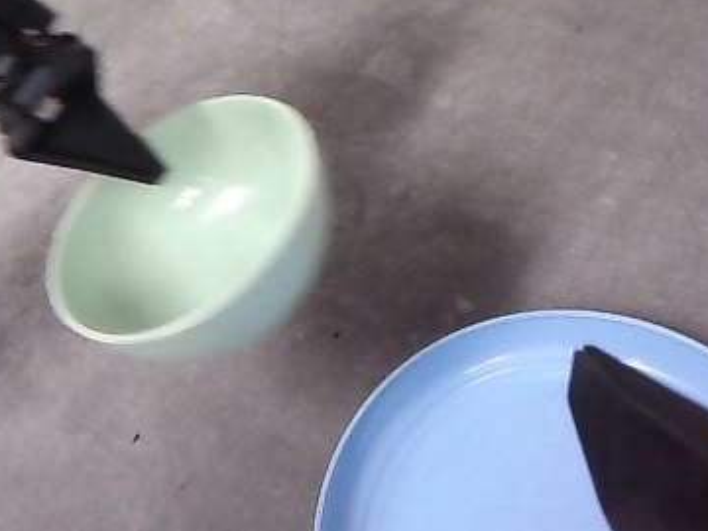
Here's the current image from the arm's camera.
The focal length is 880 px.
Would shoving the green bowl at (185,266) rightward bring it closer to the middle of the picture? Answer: yes
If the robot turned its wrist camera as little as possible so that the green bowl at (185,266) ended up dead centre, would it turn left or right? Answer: left
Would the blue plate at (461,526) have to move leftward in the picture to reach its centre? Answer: yes
